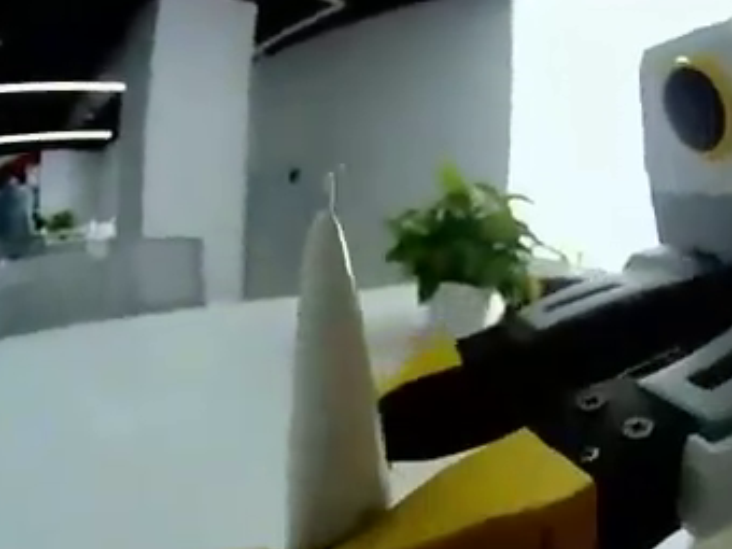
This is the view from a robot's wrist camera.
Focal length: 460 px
How far is the plant at (463, 237) located from the spot at (347, 11)?
=> 274 centimeters.
Which object has the greater depth, the plant at (463, 237) or the tube at (334, 494)?
=> The plant.
If I'm looking through this camera, how far away is the spot at (347, 11)?
=> 294 centimeters.
Let me know the depth of the spot at (339, 270).
=> 9 centimeters.
